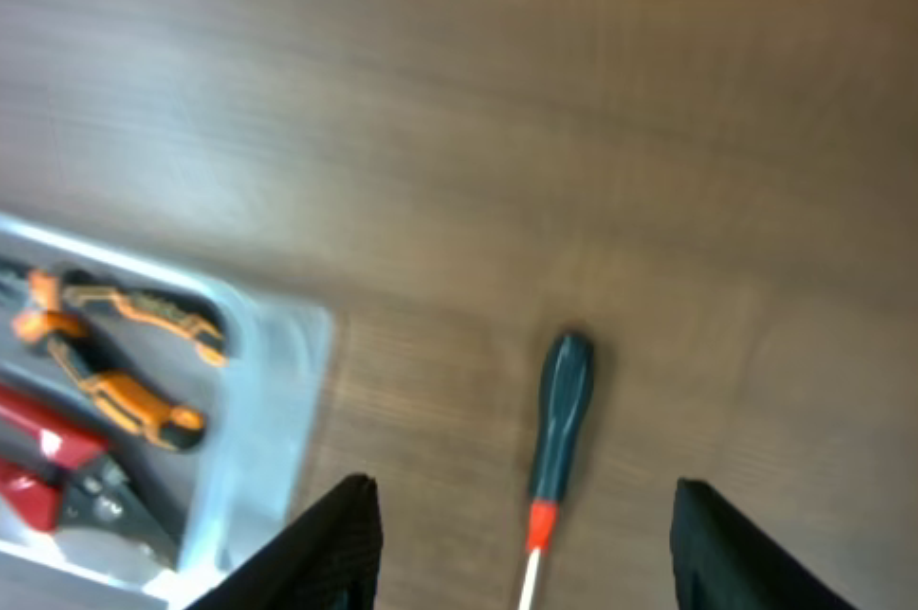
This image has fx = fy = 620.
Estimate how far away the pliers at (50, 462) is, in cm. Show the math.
Physical size ≈ 4.7 cm
Endpoints: (21, 517), (72, 424)
Size in the image = √((72 - 21)² + (517 - 424)²) = 106 px
Distance from the camera = focal length · physical size / size in the image = 620 · 4.7 / 106 = 27.5 cm
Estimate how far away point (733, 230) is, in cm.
27.7
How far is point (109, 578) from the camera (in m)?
0.29
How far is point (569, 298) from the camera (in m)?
0.28
